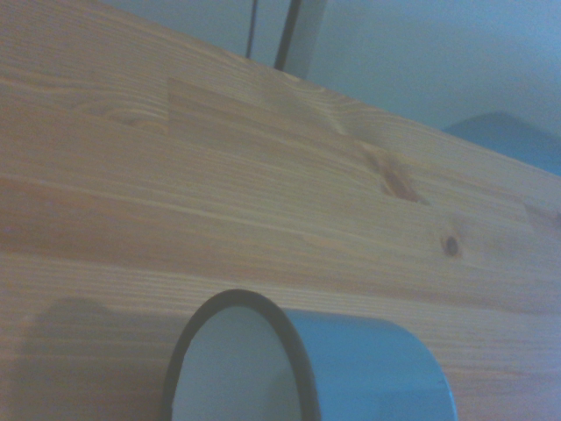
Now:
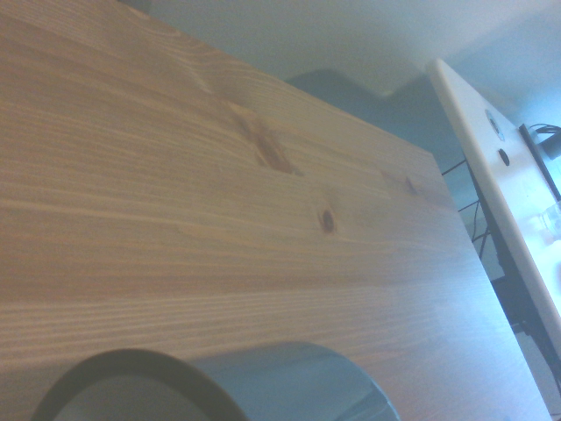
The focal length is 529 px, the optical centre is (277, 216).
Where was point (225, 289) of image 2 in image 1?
[338, 289]
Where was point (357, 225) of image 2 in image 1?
[486, 254]
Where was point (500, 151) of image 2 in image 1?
out of view
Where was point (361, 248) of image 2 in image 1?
[488, 275]
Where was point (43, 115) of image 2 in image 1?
[211, 152]
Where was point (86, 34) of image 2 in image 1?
[247, 95]
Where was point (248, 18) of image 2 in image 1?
[410, 68]
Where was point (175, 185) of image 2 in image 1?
[304, 205]
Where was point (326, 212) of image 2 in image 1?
[451, 238]
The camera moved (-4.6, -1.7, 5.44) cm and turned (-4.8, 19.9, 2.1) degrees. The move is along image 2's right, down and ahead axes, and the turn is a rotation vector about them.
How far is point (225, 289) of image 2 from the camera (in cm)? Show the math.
Match in image 1: (338, 289)
Lens distortion: small
With the camera's turn undone = (338, 289) rotated by (4.8, -19.9, -2.1) degrees = (154, 246)
Parallax in x = 154 - 225 = -71 px
Pixels from centre = 154 - 277 = -123 px
Depth = (focal length * move right - pixels from centre * move ahead) / parallax = (529 * (-4.6) - (-123) * 5.44) / (-71) = (-2433.4 - (-669.12)) / (-71) = -1764.28 / (-71) = 24.8 cm
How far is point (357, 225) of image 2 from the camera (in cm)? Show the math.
Match in image 1: (486, 254)
Lens distortion: small
With the camera's turn undone = (486, 254) rotated by (4.8, -19.9, -2.1) degrees = (292, 204)
Parallax in x = 292 - 357 = -65 px
Pixels from centre = 292 - 277 = 15 px
Depth = (focal length * move right - pixels from centre * move ahead) / parallax = (529 * (-4.6) - 15 * 5.44) / (-65) = (-2433.4 - 81.6) / (-65) = -2515 / (-65) = 38.7 cm
